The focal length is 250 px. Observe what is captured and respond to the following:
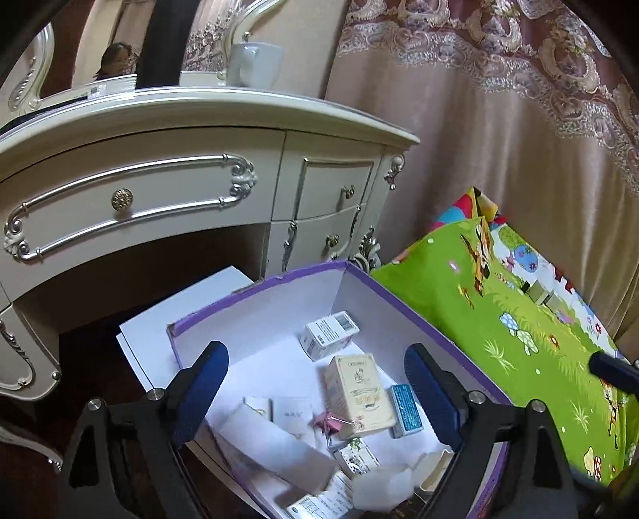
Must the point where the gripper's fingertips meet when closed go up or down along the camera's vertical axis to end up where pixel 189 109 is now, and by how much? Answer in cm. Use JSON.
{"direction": "up", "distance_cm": 21.3}

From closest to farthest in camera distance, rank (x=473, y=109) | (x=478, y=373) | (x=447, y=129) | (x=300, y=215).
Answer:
(x=478, y=373)
(x=300, y=215)
(x=473, y=109)
(x=447, y=129)

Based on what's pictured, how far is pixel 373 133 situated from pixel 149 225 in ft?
1.25

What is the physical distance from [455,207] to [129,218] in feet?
1.74

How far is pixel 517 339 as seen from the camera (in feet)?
0.94

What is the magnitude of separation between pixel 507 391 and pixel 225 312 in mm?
338

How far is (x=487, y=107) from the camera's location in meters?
0.43

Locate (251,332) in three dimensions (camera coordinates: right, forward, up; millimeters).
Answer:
(-78, 285, -68)

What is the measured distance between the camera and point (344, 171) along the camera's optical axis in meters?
0.41

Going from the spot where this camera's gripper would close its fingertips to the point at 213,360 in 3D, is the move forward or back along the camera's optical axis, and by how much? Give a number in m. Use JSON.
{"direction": "back", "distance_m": 0.035}

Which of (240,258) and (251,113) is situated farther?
(240,258)

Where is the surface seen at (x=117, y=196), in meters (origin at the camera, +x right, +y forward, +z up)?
(-0.235, 0.210, 0.094)

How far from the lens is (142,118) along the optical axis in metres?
0.17

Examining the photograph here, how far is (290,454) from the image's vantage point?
0.14 m

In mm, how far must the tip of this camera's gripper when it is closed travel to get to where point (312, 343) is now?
196

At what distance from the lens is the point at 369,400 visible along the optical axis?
0.794 feet

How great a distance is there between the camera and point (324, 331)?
0.32m

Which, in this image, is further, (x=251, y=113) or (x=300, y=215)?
(x=300, y=215)

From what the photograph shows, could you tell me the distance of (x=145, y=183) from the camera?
232mm

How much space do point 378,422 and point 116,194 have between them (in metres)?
0.39

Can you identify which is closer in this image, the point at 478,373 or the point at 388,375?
the point at 478,373

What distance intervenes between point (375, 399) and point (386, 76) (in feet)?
2.62

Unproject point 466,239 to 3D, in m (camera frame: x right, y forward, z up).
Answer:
(0.262, 0.369, 0.063)

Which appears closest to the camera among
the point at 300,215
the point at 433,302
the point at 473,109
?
the point at 433,302

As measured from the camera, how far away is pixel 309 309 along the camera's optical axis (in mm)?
343

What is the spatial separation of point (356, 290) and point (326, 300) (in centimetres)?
5.1

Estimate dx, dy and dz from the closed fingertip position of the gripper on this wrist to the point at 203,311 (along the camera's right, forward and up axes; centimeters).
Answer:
(-10.5, 8.3, 0.2)
